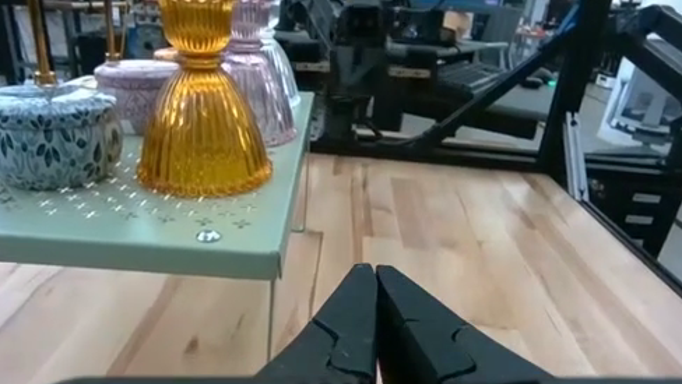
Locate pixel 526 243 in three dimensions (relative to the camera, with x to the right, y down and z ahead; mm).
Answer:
(206, 58, 505)

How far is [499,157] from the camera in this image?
71.9cm

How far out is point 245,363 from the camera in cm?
30.0

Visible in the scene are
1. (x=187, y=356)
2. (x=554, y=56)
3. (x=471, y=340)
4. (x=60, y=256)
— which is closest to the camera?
(x=471, y=340)

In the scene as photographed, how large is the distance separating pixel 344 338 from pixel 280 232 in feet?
0.420

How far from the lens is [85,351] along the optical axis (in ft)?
0.987

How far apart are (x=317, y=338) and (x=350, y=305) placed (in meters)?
0.014

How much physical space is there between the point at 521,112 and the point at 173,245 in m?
0.714

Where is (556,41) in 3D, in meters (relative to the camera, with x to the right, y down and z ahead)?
(0.328, -0.229, 0.696)

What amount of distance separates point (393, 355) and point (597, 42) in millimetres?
751

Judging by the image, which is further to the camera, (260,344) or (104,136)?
(260,344)

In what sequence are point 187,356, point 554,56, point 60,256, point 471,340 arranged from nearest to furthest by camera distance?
point 471,340 → point 60,256 → point 187,356 → point 554,56

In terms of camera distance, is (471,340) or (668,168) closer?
(471,340)

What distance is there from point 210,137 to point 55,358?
0.201m

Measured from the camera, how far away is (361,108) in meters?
0.726

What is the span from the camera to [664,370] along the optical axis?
334 millimetres

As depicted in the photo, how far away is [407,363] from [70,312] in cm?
34.3

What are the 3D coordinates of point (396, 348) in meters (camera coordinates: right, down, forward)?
(0.010, 0.028, 0.080)

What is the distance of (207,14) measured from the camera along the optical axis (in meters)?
0.219

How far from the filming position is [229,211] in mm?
205

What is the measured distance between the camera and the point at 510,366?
2.37 inches

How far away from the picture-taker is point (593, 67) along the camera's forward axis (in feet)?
2.276

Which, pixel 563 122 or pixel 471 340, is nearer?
pixel 471 340
